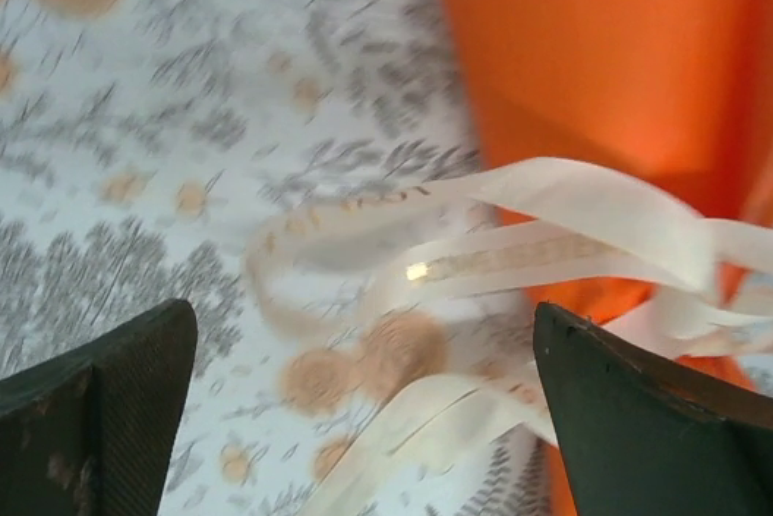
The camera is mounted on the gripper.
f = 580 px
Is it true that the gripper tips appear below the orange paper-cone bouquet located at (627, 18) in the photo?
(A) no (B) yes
(B) yes
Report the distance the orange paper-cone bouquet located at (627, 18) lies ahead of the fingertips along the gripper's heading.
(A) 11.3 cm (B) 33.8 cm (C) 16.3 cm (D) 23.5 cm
(A) 11.3 cm
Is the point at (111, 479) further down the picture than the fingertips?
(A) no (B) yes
(B) yes
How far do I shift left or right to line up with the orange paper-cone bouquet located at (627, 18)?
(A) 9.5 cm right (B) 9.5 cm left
(A) 9.5 cm right
